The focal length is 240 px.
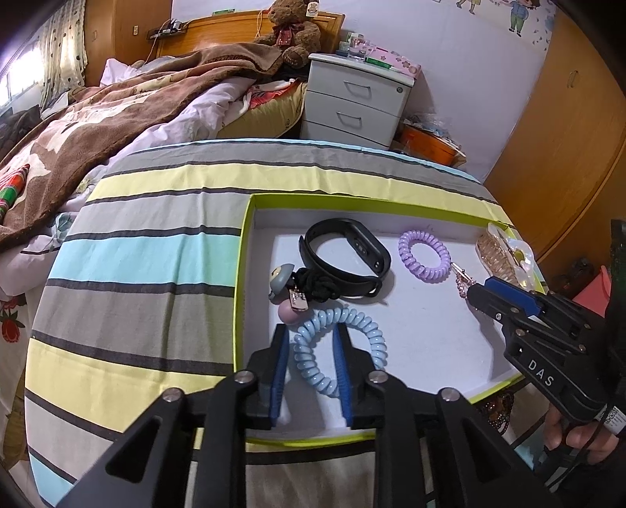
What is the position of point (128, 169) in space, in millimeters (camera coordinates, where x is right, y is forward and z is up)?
(-221, 214, 122)

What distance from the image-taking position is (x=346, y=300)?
0.514 ft

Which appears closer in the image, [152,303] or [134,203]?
[152,303]

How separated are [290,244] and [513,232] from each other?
13.21 inches

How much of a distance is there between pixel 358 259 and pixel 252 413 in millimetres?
137

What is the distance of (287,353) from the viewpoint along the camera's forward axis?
105 mm

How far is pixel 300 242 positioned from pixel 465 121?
54.49 inches

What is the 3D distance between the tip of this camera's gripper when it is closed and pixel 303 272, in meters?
0.04

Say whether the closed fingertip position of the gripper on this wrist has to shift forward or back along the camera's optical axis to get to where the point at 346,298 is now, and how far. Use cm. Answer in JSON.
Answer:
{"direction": "forward", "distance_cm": 2.7}

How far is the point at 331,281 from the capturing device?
147 millimetres

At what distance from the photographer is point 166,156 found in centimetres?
23.2

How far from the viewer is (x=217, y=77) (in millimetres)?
509

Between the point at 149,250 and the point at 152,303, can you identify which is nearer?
the point at 152,303

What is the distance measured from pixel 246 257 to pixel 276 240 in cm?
4.0

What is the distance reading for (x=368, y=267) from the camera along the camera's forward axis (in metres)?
0.17

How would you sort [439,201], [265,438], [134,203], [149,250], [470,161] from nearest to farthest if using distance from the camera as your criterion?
[265,438]
[149,250]
[134,203]
[439,201]
[470,161]

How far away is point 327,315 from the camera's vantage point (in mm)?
141

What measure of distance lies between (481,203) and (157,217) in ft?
1.35

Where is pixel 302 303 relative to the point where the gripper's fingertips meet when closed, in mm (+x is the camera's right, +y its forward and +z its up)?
(-4, 4, 15)

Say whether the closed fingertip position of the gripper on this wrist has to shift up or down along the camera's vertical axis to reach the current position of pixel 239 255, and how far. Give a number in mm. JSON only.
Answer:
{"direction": "up", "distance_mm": 42}

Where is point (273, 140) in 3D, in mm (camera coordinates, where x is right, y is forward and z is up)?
(-46, 273, 164)

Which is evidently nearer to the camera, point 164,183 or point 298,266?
point 298,266

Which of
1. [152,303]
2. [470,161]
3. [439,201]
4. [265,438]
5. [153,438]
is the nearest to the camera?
[153,438]

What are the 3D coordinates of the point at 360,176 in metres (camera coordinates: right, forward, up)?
(0.057, 0.253, 0.104)

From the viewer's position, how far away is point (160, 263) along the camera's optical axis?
0.499ft

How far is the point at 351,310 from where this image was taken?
5.79 inches

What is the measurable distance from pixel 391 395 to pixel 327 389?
59 mm
